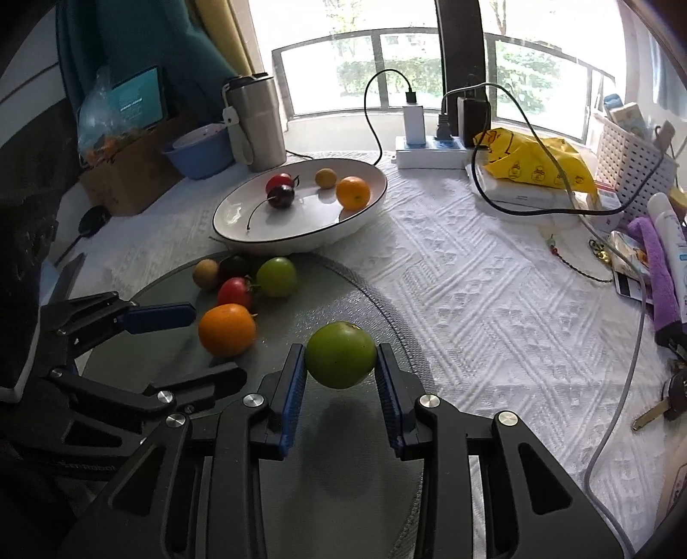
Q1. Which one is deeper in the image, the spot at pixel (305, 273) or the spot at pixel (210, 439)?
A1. The spot at pixel (305, 273) is more distant.

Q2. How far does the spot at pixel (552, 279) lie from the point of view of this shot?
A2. I'd estimate 6.1 inches.

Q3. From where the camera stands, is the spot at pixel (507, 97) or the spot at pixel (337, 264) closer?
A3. The spot at pixel (337, 264) sits closer.

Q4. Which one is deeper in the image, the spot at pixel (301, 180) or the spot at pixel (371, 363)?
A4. I'd go with the spot at pixel (301, 180).

